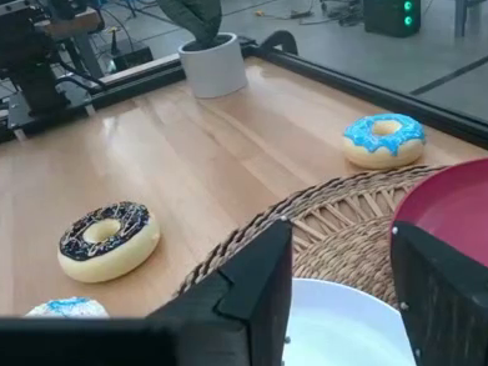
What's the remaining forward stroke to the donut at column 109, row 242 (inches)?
Approximately 7.6in.
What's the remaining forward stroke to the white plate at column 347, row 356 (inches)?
Approximately 2.9in.
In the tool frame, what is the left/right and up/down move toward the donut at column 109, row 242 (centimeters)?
The gripper should go 17.1cm left and 10.8cm down.
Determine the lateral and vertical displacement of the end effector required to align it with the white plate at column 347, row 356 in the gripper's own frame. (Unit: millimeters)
Go 12mm right and 111mm down.
